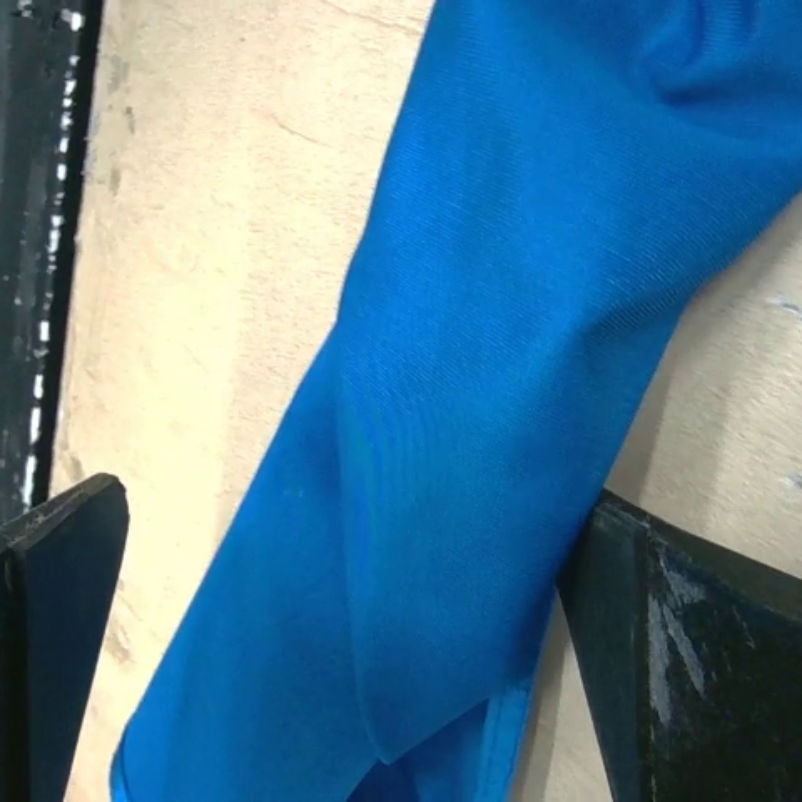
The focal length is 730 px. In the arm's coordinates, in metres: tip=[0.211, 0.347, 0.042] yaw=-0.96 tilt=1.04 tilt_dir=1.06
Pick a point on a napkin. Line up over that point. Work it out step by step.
Napkin: at (558, 301)
Spot straight below the gripper: (336, 486)
Offset right in the image: about 0.048 m
Offset up in the image: about 0.034 m
Image right, in the arm's axes = (cos(yaw), sin(yaw)) = (cos(-0.96), sin(-0.96)) = (0.574, -0.819)
Image up, in the arm's axes = (-sin(yaw), cos(yaw)) = (0.819, 0.574)
Move = offset right * image right + offset up * image up = 0.048 * (0.574, -0.819) + 0.034 * (0.819, 0.574) = (0.055, -0.020) m
New position = tip + move = (0.211, 0.347) + (0.055, -0.020) = (0.266, 0.327) m
Length of the move = sqrt(0.055^2 + (-0.020)^2) = 0.059 m
Lined up before the move (within 0.02 m)? 0.059 >= 0.02, so no
